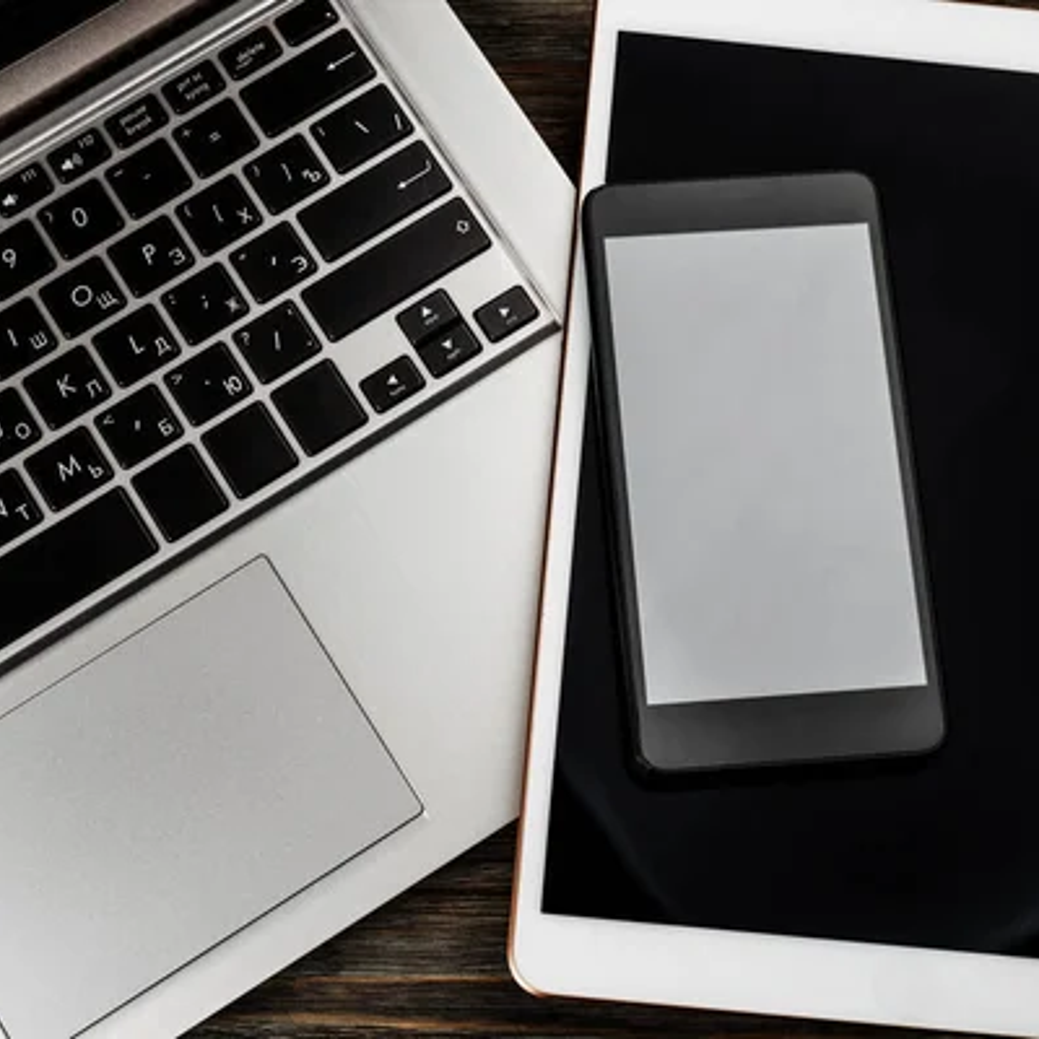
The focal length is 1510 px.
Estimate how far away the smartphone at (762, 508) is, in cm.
47.1
